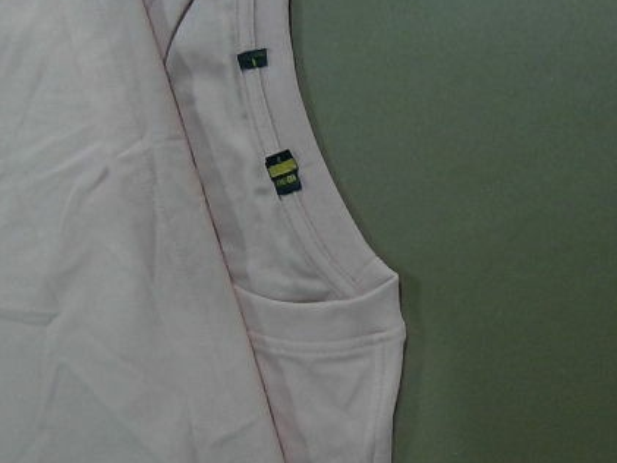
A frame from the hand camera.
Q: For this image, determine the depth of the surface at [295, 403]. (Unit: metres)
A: 0.289 metres or so.
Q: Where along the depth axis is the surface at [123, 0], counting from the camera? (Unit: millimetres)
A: 304 millimetres, roughly.
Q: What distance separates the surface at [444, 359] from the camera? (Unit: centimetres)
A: The camera is 26.6 centimetres from the surface at [444, 359].
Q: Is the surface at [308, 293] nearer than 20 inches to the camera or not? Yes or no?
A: Yes
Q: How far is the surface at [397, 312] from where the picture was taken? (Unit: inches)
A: The depth is 10.6 inches.
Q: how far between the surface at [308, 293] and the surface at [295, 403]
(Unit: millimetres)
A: It comes to 46 millimetres.
